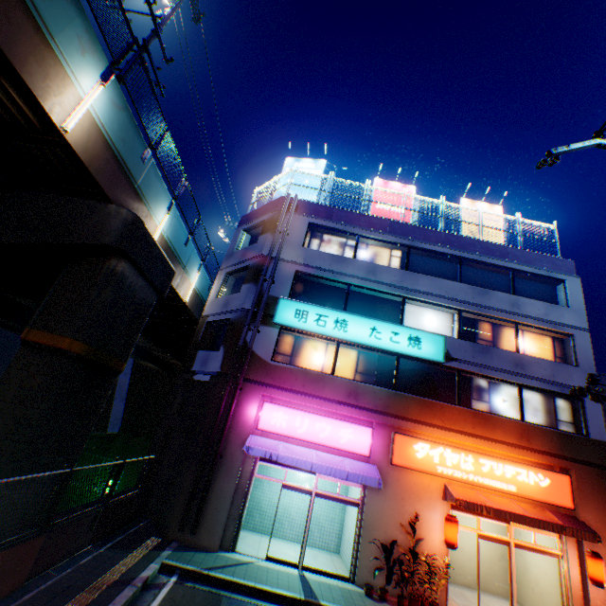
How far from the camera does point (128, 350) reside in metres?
10.9

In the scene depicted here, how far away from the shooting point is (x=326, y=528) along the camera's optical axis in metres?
13.5

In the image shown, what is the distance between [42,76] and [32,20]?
0.94 m

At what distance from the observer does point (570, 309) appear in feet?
49.1

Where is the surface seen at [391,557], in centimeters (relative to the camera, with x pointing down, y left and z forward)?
(903, -315, 1077)

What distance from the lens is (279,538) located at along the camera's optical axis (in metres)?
13.2

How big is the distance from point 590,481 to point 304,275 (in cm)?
1440

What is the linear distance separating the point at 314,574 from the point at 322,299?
10585 millimetres

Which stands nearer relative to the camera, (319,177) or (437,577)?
(437,577)

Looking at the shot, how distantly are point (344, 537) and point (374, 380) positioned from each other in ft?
22.3

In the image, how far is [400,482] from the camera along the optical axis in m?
11.7

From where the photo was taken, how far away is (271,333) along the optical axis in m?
13.5

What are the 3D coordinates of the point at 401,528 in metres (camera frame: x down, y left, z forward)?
(8.29, -3.63, 11.12)

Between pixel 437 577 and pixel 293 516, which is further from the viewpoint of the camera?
pixel 293 516

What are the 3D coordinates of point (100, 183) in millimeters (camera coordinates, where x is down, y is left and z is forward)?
(-3505, 5916, 8867)

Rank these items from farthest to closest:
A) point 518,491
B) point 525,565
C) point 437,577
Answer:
1. point 525,565
2. point 518,491
3. point 437,577

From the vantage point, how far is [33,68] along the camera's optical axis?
6.37 m

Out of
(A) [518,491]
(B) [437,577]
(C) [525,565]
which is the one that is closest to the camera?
(B) [437,577]

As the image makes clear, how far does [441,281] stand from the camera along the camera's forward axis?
15125mm

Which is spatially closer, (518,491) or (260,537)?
(518,491)

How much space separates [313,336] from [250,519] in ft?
28.2

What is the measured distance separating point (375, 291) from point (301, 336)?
427cm

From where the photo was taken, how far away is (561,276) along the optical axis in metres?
15.7
